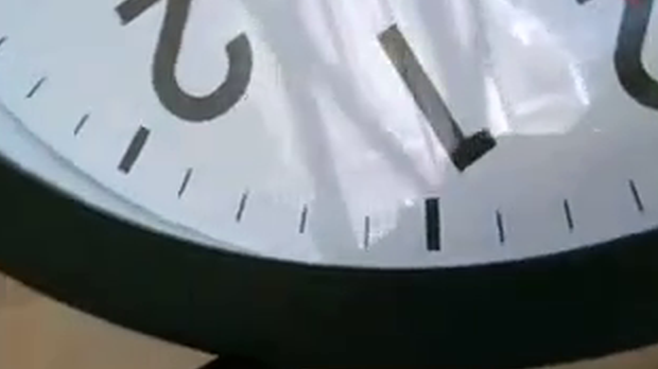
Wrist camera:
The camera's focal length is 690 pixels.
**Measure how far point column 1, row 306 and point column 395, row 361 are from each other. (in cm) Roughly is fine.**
About 8 cm.

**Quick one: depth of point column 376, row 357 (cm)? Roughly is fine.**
About 8 cm.

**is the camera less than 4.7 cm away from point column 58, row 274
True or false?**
False.

